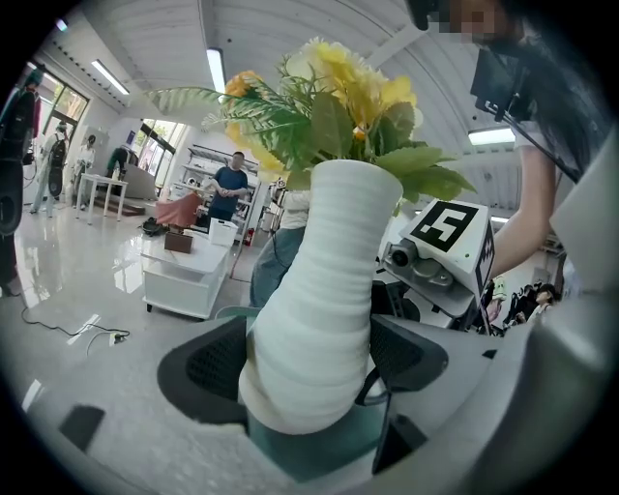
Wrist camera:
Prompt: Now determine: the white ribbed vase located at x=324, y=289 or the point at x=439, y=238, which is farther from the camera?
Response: the point at x=439, y=238

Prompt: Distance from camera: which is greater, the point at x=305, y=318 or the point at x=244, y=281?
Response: the point at x=244, y=281

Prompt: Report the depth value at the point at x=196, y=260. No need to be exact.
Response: 32 in

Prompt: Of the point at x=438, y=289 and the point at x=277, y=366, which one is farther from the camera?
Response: the point at x=438, y=289

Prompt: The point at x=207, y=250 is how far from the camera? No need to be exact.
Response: 41 in

